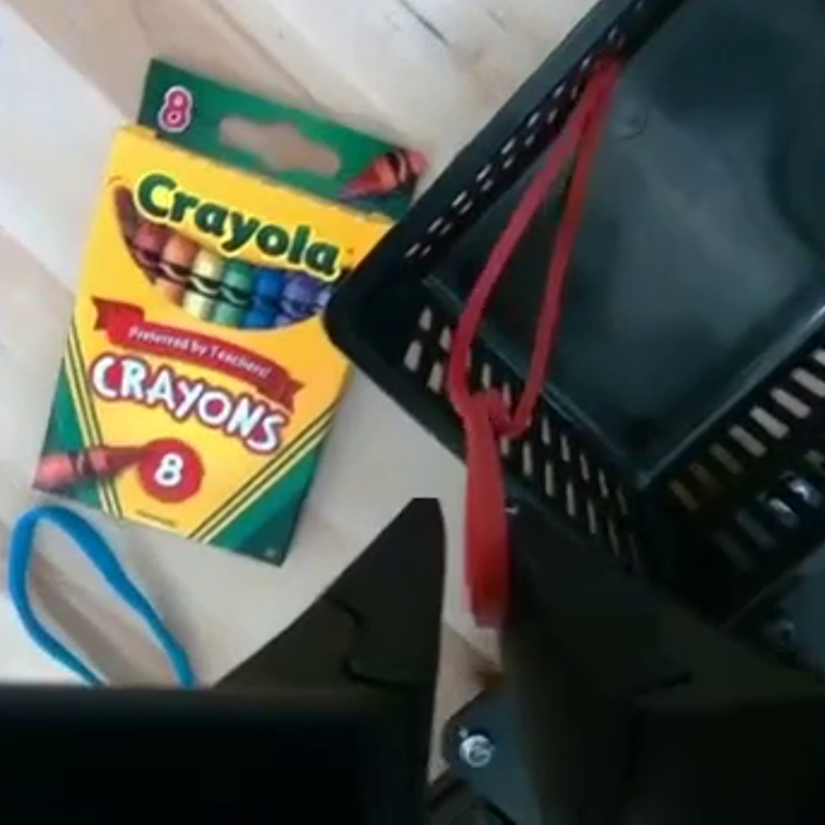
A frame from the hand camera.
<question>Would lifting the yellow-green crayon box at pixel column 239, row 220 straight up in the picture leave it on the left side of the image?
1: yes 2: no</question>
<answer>1: yes</answer>
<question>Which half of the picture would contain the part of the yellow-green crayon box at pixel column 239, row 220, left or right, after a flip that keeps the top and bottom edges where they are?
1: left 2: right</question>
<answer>2: right</answer>
